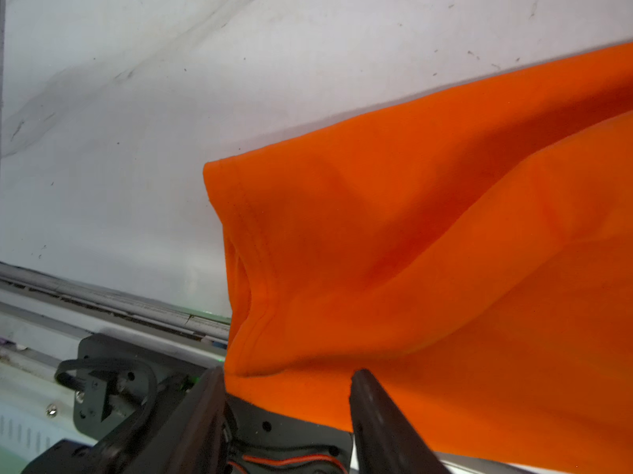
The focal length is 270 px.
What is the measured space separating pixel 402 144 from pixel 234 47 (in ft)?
0.378

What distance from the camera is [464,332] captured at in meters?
0.137

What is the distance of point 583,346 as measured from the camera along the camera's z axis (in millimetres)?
128

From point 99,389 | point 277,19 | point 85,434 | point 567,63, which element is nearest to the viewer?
point 85,434

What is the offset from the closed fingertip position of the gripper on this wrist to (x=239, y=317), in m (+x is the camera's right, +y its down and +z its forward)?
(-0.036, -0.005, 0.057)

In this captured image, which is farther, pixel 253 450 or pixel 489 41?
pixel 253 450

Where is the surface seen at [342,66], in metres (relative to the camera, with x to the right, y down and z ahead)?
(0.014, -0.088, 0.148)

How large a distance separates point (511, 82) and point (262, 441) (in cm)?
23.2

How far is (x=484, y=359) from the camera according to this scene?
13.7 cm

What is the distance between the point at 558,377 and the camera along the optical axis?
0.433ft

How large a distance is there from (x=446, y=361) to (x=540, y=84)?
12.7 cm

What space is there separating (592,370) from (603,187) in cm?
7.6

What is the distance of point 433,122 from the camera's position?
0.136 meters

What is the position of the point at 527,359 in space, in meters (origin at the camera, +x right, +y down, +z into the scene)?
(0.097, 0.053, 0.134)

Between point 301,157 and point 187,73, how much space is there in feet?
0.325

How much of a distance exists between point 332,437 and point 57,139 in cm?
27.8

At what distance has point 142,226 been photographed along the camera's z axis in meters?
0.176

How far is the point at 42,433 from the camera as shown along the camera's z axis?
0.649 feet

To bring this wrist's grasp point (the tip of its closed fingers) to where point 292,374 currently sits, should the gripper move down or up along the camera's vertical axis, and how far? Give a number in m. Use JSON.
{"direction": "down", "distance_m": 0.019}

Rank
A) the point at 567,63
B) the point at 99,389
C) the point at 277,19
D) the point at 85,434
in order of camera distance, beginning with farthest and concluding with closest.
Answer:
the point at 99,389 → the point at 277,19 → the point at 567,63 → the point at 85,434

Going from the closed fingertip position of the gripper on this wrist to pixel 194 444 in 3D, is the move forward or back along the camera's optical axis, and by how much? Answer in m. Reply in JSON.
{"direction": "back", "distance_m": 0.029}

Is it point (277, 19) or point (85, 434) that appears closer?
point (85, 434)

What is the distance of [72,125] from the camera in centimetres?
18.1

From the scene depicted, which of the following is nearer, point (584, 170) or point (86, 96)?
point (584, 170)

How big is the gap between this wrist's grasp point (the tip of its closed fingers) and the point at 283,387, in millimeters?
56

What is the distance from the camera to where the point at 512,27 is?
134 mm

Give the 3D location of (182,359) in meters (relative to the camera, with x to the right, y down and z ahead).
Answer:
(-0.094, 0.080, 0.179)
